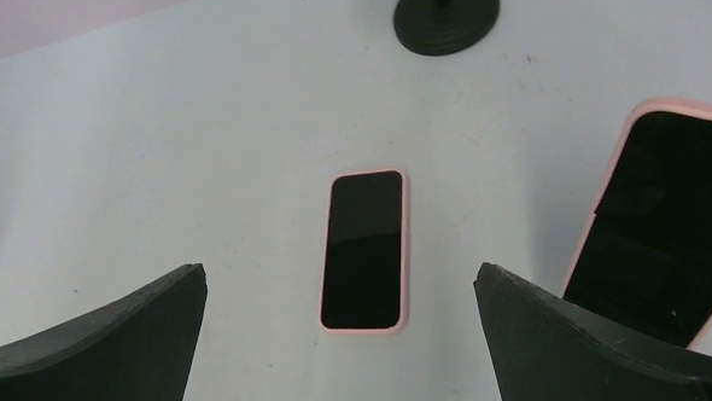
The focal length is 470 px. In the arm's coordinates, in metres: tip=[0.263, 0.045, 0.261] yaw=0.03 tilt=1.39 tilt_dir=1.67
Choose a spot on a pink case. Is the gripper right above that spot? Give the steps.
Pink case: pixel (398, 326)
Where the gripper would land: (450, 387)
Error right in the picture ≈ -0.035 m
Error up in the picture ≈ 0.047 m
Picture right, in the arm's axes = (cos(yaw), sin(yaw)) = (cos(0.03), sin(0.03)) = (1.000, 0.030)
Picture up, in the arm's axes = (-sin(yaw), cos(yaw)) = (-0.030, 1.000)
Move = error right × picture right + error up × picture up = -0.035 × (1.000, 0.030) + 0.047 × (-0.030, 1.000) = (-0.036, 0.046) m
New position = tip + move = (0.263, 0.045) + (-0.036, 0.046) = (0.227, 0.091) m
Length of the move = √((-0.036)² + 0.046²) = 0.058 m
Lined up (within 0.02 m)? 0.058 ≥ 0.02, so no
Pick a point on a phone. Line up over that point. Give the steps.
Phone: pixel (366, 253)
Where the gripper would land: (450, 387)
Error right in the picture ≈ -0.059 m
Error up in the picture ≈ 0.112 m
Picture right, in the arm's axes = (cos(yaw), sin(yaw)) = (cos(0.03), sin(0.03)) = (1.000, 0.030)
Picture up, in the arm's axes = (-sin(yaw), cos(yaw)) = (-0.030, 1.000)
Move = error right × picture right + error up × picture up = -0.059 × (1.000, 0.030) + 0.112 × (-0.030, 1.000) = (-0.062, 0.110) m
New position = tip + move = (0.263, 0.045) + (-0.062, 0.110) = (0.201, 0.155) m
Length of the move = √((-0.062)² + 0.110²) = 0.126 m
Lined up to begin with (within 0.02 m)? 0.126 ≥ 0.02, so no
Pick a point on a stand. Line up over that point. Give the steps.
Stand: pixel (447, 12)
Where the gripper would land: (450, 387)
Error right in the picture ≈ 0.039 m
Error up in the picture ≈ 0.362 m
Picture right, in the arm's axes = (cos(yaw), sin(yaw)) = (cos(0.03), sin(0.03)) = (1.000, 0.030)
Picture up, in the arm's axes = (-sin(yaw), cos(yaw)) = (-0.030, 1.000)
Move = error right × picture right + error up × picture up = 0.039 × (1.000, 0.030) + 0.362 × (-0.030, 1.000) = (0.028, 0.363) m
New position = tip + move = (0.263, 0.045) + (0.028, 0.363) = (0.291, 0.408) m
Length of the move = √(0.028² + 0.363²) = 0.364 m
Lined up to begin with (within 0.02 m)? 0.364 ≥ 0.02, so no
